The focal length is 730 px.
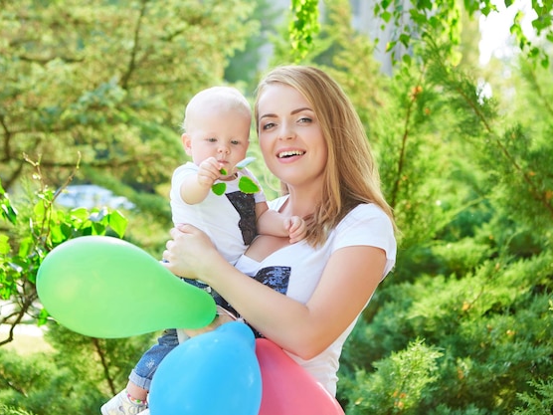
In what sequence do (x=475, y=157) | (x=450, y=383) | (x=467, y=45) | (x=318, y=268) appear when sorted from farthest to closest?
(x=467, y=45) > (x=475, y=157) > (x=450, y=383) > (x=318, y=268)

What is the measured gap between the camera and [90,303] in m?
1.51

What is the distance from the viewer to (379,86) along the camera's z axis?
17.4ft

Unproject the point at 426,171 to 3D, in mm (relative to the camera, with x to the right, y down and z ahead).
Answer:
(745, -178, 3608)

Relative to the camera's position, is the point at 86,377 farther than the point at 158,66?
No

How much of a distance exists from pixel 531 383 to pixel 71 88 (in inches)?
185

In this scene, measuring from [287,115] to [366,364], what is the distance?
1.79m

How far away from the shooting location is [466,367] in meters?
2.75

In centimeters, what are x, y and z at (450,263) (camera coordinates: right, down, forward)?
(94, 30, 392)

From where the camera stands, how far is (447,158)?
4165mm

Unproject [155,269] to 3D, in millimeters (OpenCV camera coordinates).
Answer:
(-265, 135, 1590)

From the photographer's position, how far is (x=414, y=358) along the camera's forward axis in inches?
97.1

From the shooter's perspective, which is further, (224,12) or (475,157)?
(224,12)

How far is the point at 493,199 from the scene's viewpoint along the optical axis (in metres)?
3.46

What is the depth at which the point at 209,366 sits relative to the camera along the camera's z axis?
4.78ft

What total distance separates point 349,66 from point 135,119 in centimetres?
183

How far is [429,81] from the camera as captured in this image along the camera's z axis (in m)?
3.39

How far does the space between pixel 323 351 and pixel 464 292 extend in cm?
154

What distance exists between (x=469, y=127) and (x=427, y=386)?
1214mm

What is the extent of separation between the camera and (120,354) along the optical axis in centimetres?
302

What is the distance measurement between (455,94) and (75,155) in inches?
163

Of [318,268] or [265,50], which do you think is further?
[265,50]

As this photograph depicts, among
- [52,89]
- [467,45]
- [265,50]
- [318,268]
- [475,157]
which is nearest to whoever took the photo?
[318,268]
